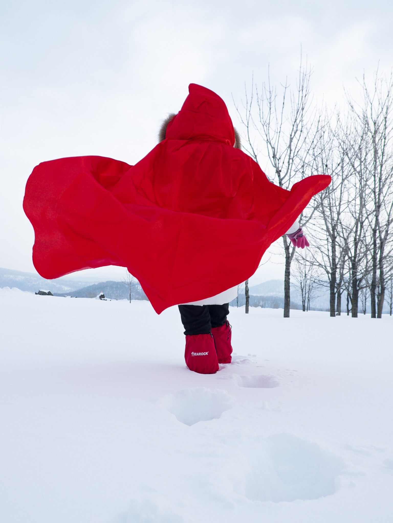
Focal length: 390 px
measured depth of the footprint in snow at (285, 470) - 125 cm
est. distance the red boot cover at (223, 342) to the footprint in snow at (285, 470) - 127 cm
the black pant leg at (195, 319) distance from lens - 227 cm
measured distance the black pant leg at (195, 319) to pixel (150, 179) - 85 cm
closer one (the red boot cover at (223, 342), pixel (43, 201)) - pixel (43, 201)
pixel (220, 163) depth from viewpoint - 226 cm
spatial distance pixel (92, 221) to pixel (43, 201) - 36 cm
